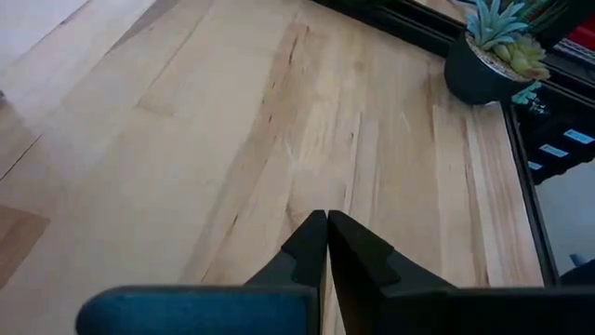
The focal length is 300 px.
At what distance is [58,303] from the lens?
164 millimetres

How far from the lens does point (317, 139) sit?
27.7cm

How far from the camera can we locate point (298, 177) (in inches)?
9.86

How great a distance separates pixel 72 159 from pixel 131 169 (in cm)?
3.7

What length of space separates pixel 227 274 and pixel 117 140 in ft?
0.413

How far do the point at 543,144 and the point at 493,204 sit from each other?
0.933ft

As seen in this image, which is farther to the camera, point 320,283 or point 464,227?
point 464,227

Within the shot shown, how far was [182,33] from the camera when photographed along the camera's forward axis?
292mm

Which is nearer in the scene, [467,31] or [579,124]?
[467,31]

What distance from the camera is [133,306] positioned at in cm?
3.5

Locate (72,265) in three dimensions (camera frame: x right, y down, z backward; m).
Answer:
(-0.133, 0.056, -0.175)

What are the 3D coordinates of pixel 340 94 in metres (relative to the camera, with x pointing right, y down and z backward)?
(0.043, -0.080, -0.316)

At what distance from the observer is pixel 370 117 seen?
0.312 metres

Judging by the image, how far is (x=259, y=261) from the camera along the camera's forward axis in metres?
0.208

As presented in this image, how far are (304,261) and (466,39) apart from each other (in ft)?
1.181

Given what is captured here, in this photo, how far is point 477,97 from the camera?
356 mm

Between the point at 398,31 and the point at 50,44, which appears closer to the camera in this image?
the point at 50,44

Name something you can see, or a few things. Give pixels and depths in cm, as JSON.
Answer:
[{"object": "small potted succulent", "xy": [497, 46], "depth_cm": 31.9}]
